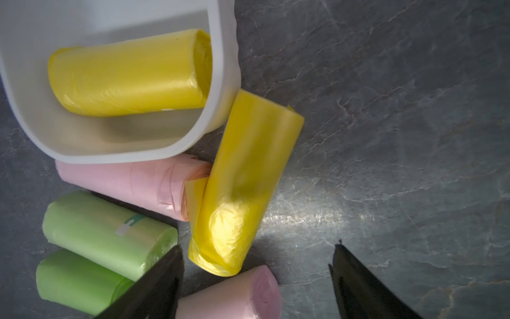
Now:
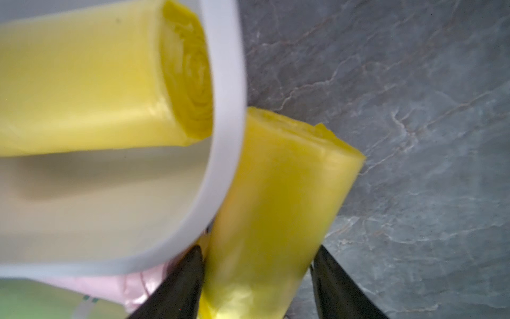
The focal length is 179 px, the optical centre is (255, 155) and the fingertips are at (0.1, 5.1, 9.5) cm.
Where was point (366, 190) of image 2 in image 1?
[323, 156]
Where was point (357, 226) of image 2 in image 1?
[319, 185]
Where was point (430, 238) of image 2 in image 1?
[374, 198]
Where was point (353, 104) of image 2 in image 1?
[311, 93]
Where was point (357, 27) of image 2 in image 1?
[311, 46]
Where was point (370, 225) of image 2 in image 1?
[328, 185]
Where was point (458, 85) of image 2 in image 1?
[379, 82]
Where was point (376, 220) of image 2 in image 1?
[332, 181]
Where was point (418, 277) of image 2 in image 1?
[369, 233]
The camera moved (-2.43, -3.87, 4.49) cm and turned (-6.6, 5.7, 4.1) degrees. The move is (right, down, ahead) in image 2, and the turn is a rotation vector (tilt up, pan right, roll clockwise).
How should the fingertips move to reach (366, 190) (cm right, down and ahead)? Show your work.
Same point in image 1: (323, 156)
Lens distortion: small
With the camera's turn undone = (323, 156) rotated by (6.6, -5.7, -4.1) degrees = (303, 131)
Shift in x = 303 - 366 = -63 px
Pixels from centre = 303 - 255 = 48 px
Depth = (focal length * move right - pixels from centre * move ahead) / shift = (179 * (-2.43) - 48 * 4.49) / (-63) = (-434.97 - 215.52) / (-63) = -650.49 / (-63) = 10.3 cm
Right of the camera = (x - centre x) * depth / focal length = (366 - 255) * 10.3 / 179 = 6.4 cm
Down from the camera = (y - centre y) * depth / focal length = (190 - 155) * 10.3 / 179 = 2.0 cm
From the fingertips = (right, down, depth) - fingertips = (6.4, 2.0, 10.3) - (0.1, 5.1, 9.5) = (6.3, -3.1, 0.8) cm
Would the fingertips close on that exact spot? no
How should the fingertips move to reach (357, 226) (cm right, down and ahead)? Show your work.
Same point in image 1: (319, 185)
Lens distortion: small
With the camera's turn undone = (319, 185) rotated by (6.6, -5.7, -4.1) degrees = (300, 160)
Shift in y = 160 - 226 = -66 px
Pixels from centre = 160 - 155 = 5 px
Depth = (focal length * move down - pixels from centre * move ahead) / shift = (179 * (-3.87) - 5 * 4.49) / (-66) = (-692.73 - 22.45) / (-66) = -715.18 / (-66) = 10.8 cm
Right of the camera: about 6.2 cm
Down from the camera: about 4.0 cm
From the fingertips = (right, down, depth) - fingertips = (6.2, 4.0, 10.8) - (0.1, 5.1, 9.5) = (6.1, -1.1, 1.3) cm
Would the fingertips close on that exact spot? no
